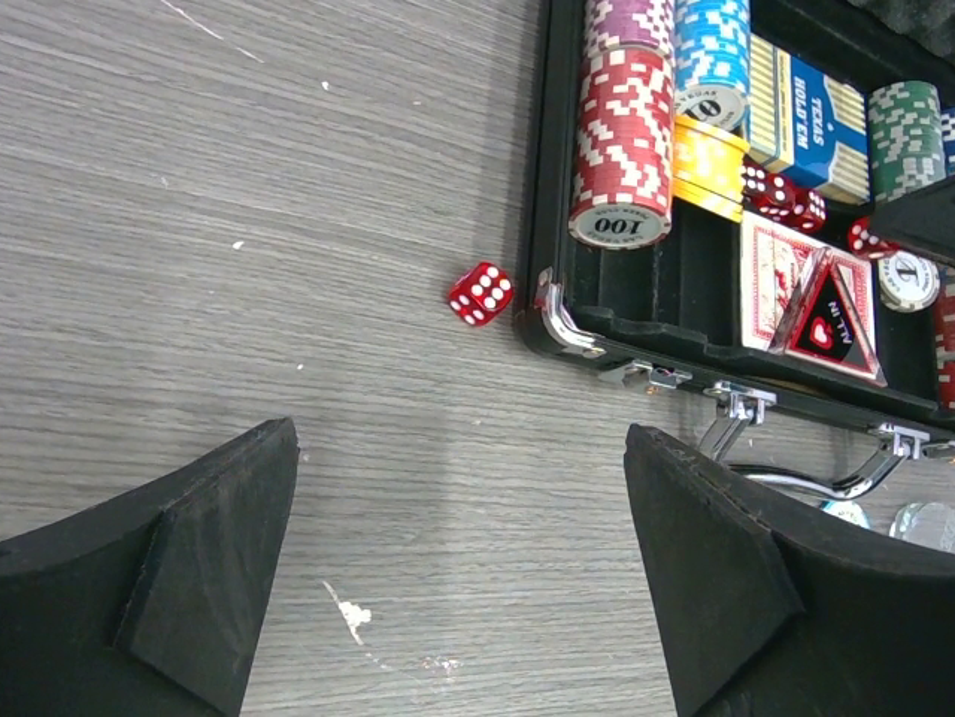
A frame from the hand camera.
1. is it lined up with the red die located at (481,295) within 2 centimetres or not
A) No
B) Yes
A
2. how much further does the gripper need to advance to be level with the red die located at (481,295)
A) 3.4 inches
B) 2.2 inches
A
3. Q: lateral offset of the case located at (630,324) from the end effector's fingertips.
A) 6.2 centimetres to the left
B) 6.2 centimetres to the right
B
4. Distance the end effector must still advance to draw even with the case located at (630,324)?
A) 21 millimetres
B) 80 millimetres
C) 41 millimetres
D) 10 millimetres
B
